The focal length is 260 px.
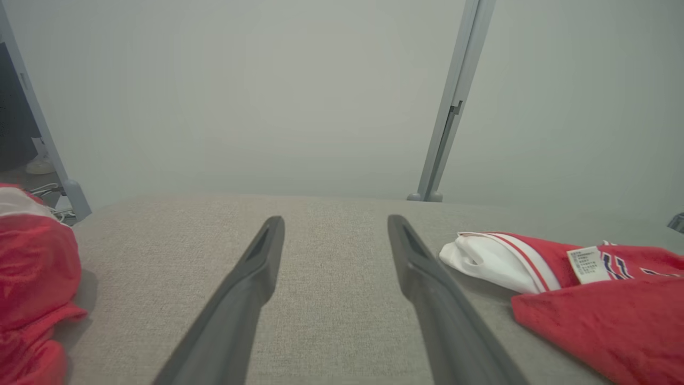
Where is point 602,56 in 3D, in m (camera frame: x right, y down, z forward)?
(0.658, -0.374, 0.624)

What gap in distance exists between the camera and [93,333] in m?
0.207

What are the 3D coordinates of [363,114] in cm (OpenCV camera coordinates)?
(5.3, -22.8, 66.0)

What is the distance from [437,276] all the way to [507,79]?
2.523 feet

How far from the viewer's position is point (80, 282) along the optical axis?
0.826 feet

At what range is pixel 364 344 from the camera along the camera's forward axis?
8.50 inches

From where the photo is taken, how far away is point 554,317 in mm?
221

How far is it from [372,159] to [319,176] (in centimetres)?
15.4

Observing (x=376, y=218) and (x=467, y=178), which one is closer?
(x=376, y=218)

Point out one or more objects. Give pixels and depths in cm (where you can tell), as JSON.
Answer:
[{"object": "garment", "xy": [598, 299], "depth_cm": 21.3}, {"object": "cloth", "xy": [32, 278]}]

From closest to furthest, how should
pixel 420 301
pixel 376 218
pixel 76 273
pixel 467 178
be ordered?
pixel 420 301, pixel 76 273, pixel 376 218, pixel 467 178

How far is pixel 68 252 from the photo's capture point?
0.672 ft

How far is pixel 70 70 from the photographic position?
55.6 cm

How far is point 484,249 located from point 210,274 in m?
0.286

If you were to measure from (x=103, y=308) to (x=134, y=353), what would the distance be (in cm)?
6.7

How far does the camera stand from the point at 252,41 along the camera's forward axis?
56.6 centimetres

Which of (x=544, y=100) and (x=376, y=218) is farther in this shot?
(x=544, y=100)

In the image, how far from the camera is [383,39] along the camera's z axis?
581 mm
